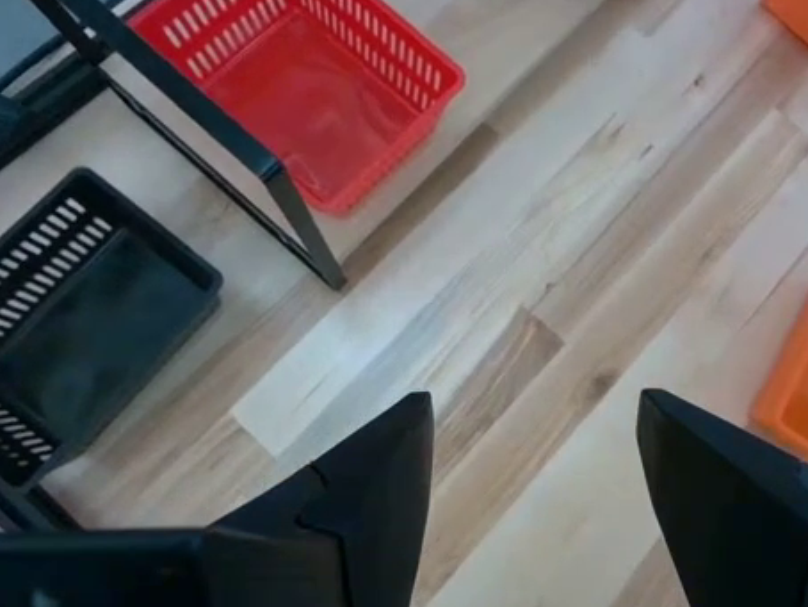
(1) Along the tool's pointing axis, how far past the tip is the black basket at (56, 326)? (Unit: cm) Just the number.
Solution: 24.6
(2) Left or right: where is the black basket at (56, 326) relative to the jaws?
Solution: left
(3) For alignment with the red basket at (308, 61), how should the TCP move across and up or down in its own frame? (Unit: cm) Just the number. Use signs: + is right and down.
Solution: [-12.4, -8.5]
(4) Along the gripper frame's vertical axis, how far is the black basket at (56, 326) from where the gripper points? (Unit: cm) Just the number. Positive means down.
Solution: 7.6
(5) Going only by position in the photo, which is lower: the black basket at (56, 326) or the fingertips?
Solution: the fingertips
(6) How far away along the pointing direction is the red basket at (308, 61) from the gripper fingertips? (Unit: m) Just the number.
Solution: 0.310
